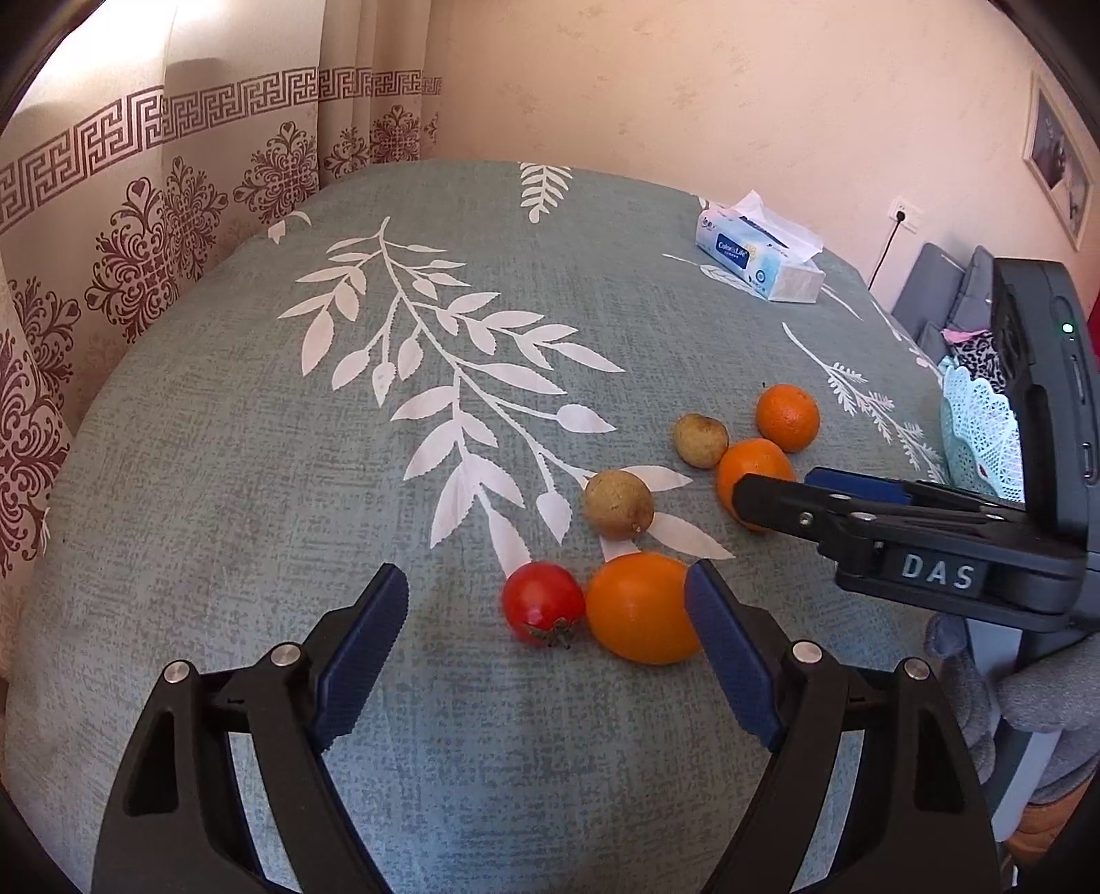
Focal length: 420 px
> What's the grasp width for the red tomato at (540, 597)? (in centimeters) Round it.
Approx. 3 centimeters
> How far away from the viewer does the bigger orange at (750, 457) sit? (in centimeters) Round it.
Approx. 17 centimeters
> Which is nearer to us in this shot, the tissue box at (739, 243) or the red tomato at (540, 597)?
The red tomato
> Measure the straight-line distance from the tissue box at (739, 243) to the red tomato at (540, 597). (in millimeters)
Approx. 392 millimeters
